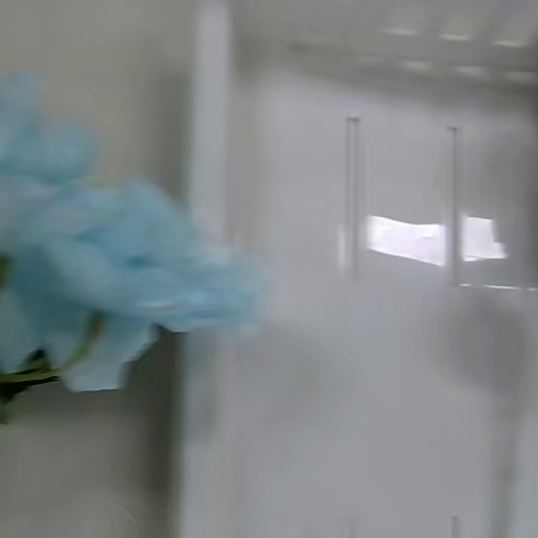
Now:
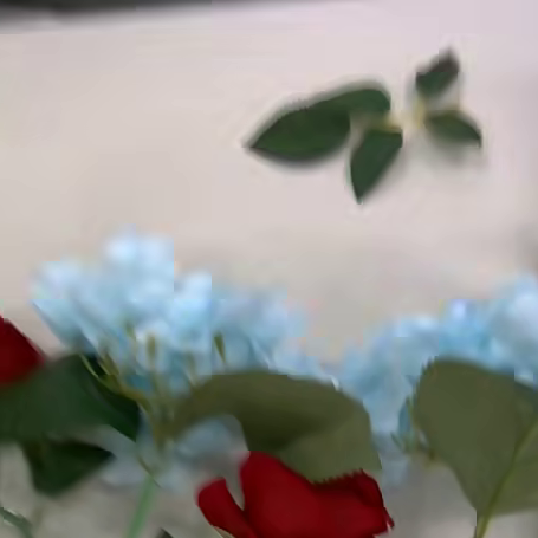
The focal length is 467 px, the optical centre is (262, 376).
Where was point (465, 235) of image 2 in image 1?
[77, 44]
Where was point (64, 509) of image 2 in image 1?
out of view
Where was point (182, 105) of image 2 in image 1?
out of view
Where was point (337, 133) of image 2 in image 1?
out of view
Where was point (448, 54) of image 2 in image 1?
out of view
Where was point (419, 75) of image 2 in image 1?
out of view
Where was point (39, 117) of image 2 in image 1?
out of view
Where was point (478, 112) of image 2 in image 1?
out of view
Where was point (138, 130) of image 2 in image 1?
out of view
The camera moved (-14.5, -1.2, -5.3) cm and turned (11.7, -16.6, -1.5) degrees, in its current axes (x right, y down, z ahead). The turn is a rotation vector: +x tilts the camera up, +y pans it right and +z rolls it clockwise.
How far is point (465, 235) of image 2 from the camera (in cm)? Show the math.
In image 1: (77, 44)
Lens distortion: too large to triangulate
Depth by eye ≈ 30.0 cm
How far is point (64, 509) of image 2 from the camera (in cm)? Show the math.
In image 1: out of view, so can't triangulate
Depth by eye ≈ 30.2 cm
